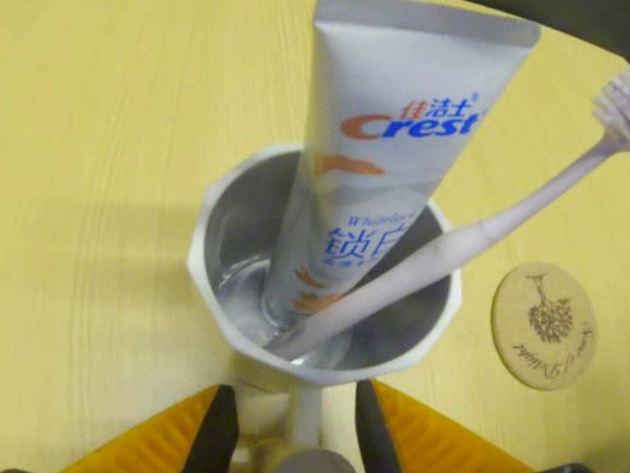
**Compare the surface at (101, 124) with the surface at (181, 321): which one is closer to the camera?**
The surface at (181, 321).

**Compare the surface at (504, 405) with the surface at (86, 462): which one is closer to the camera?**
The surface at (86, 462).

**Compare the surface at (101, 230) with the surface at (103, 107): which one is closer to the camera?**
The surface at (101, 230).

**Depth of the surface at (182, 195) from the viewer? A rough figure will do.**
Approx. 0.22 m.

